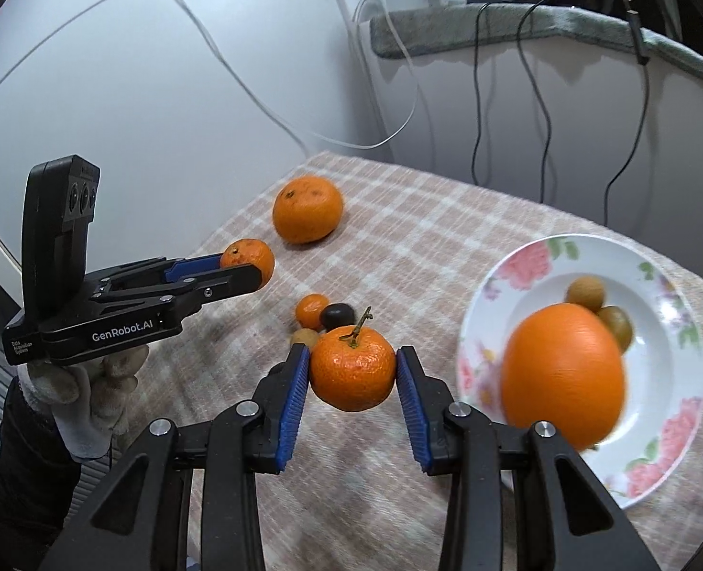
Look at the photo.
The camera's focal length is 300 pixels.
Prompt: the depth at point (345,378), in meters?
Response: 0.105 meters

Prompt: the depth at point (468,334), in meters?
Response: 0.151 meters

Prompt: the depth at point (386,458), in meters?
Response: 0.149 meters

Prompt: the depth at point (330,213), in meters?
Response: 0.272 meters

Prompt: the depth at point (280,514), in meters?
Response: 0.137 meters

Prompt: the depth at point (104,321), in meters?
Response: 0.098 meters

